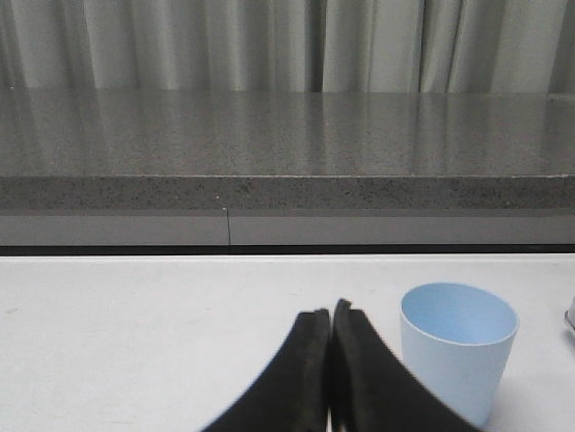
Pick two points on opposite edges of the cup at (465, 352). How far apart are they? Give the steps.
Physical span ≈ 6.7 cm
Opposite edges: (401, 332), (504, 365)
Span in pixels = √((504 - 401)² + (365 - 332)²) = 108 px
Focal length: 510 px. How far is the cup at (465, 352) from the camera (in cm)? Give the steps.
Depth = focal length × physical span / span in pixels = 510 × 6.7 / 108 = 31.6 cm
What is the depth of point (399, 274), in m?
0.537
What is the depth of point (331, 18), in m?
1.040
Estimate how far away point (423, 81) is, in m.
1.126
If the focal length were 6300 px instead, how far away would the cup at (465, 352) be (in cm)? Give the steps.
Depth = focal length × physical span / span in pixels = 6300 × 6.7 / 108 = 390.8 cm
